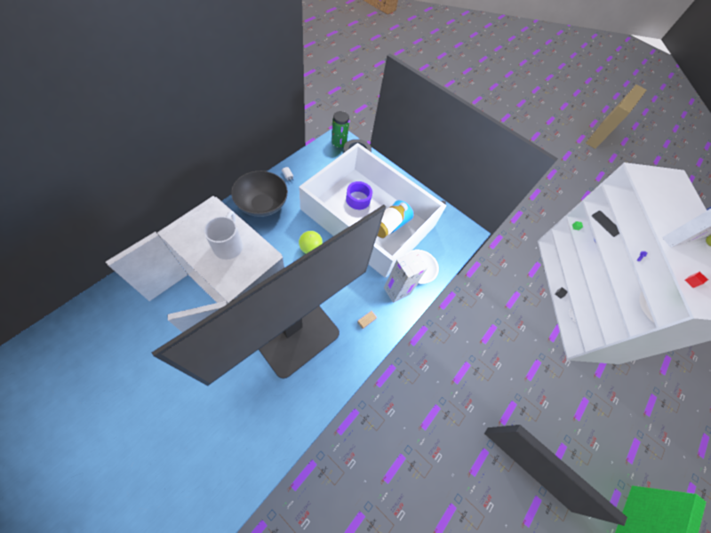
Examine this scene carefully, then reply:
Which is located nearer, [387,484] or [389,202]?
[389,202]

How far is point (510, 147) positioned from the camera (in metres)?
1.303

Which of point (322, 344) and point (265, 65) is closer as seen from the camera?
point (322, 344)

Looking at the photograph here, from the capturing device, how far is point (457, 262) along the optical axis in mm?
1187

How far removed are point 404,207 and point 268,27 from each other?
77.5 centimetres

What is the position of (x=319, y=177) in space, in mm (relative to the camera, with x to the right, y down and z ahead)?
(-124, -307, 1156)

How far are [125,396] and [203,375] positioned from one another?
1.085ft

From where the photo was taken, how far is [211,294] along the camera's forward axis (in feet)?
3.336

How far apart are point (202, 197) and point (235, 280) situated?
0.783 m

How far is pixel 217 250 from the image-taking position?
804mm

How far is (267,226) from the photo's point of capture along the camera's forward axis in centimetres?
116.8

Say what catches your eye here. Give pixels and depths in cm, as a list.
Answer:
- box (404, 276): 93.4 cm
- bottle (392, 218): 106.9 cm
- bowl (259, 193): 122.4 cm

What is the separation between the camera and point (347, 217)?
1.221 meters

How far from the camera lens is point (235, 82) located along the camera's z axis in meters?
1.190

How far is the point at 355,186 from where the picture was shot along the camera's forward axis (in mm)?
1253

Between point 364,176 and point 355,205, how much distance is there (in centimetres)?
16.9

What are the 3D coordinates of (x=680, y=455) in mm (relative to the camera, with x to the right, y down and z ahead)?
(1641, 954, 1697)

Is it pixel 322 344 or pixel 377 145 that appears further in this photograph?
pixel 377 145
